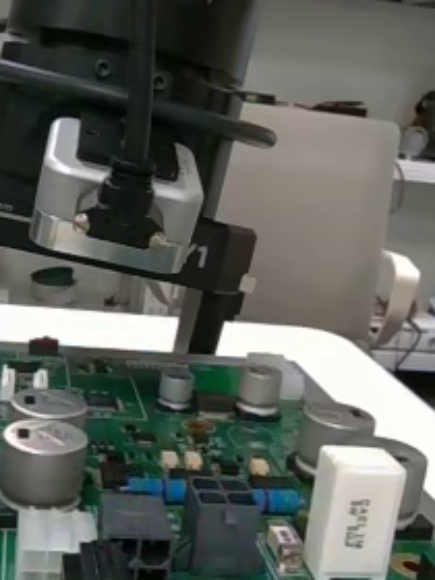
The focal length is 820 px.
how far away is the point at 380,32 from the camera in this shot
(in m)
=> approx. 2.98 m
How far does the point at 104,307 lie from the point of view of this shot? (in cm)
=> approx. 293 cm
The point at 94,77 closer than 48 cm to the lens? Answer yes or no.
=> yes
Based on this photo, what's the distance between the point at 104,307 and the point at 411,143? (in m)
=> approx. 1.24 m
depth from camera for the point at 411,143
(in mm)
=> approx. 3011 mm
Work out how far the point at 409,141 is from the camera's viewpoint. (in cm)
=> approx. 302 cm
